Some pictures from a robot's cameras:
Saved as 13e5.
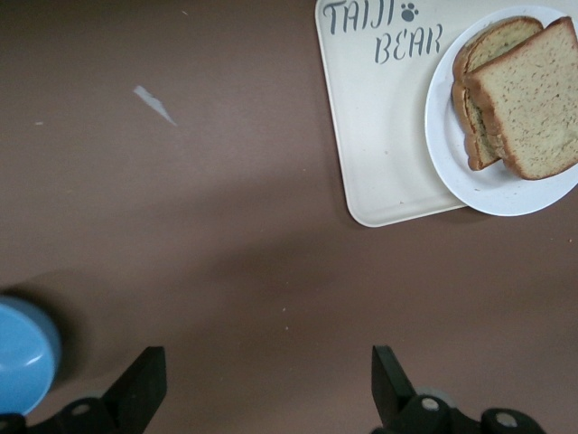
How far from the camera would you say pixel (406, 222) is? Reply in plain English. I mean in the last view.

The depth at pixel (406, 222) is 422 mm.

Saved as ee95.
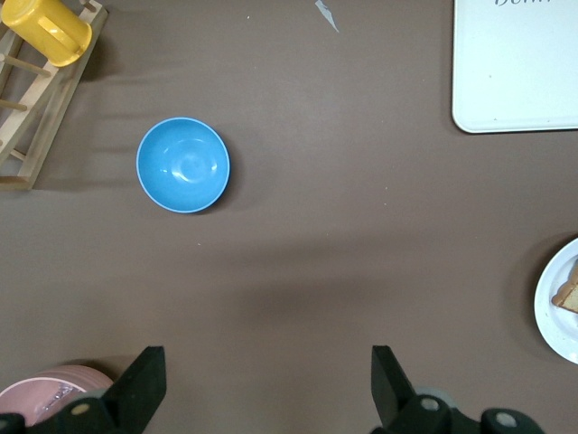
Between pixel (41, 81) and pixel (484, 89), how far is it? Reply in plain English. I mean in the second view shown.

The distance separating pixel (484, 89) and pixel (41, 81) is roughly 633 mm.

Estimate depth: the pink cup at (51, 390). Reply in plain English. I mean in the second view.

The distance between the lens and the pink cup at (51, 390) is 563 mm.

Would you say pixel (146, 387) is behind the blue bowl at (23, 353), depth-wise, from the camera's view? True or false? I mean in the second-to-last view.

False

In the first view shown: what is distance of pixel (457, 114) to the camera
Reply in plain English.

Pixel (457, 114) has a depth from the camera of 405 mm.

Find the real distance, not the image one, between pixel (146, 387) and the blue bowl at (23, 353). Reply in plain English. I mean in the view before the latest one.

distance from pixel (146, 387) to the blue bowl at (23, 353) is roughly 349 mm

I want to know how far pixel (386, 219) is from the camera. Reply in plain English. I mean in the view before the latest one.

The camera sees pixel (386, 219) at a depth of 415 mm.

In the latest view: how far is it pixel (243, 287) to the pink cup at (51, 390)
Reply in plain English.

The direct distance between pixel (243, 287) and the pink cup at (51, 390) works out to 355 mm.

